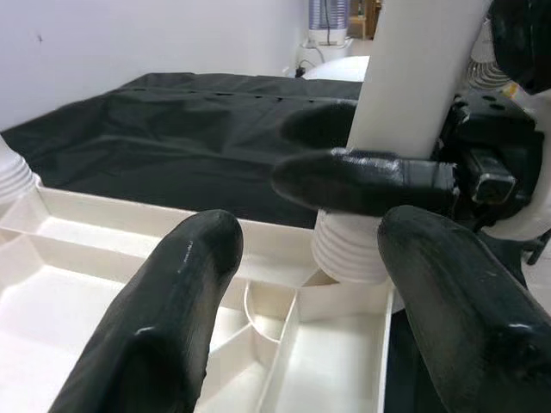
Operator: Taking the spot at 421,56 as the closer one, how much farther is the spot at 225,402 in cm? Say it as you would aloud.
Robot: Seven centimetres
Operator: Checking: how far is the spot at 421,56 from the spot at 541,150 in cm? Say it as you would aloud.
Robot: Six centimetres
Operator: If you measured straight from the spot at 378,354 to the spot at 92,200 with a ruler, what would you get in cm? Say it as you would aloud.
Robot: Twenty-four centimetres
Operator: For the spot at 278,241 and the spot at 541,150, how much farther from the camera is the first in cm? Say it as you would aloud.
Robot: Twelve centimetres
Operator: Camera-to-spot at 353,331 range in cm? Say it as you would aloud.
Robot: Twenty-one centimetres
Operator: Report the point-to-point distance between the spot at 225,402 and the spot at 353,331. (Unit: cm) Say it as you would aloud.
Robot: Eight centimetres
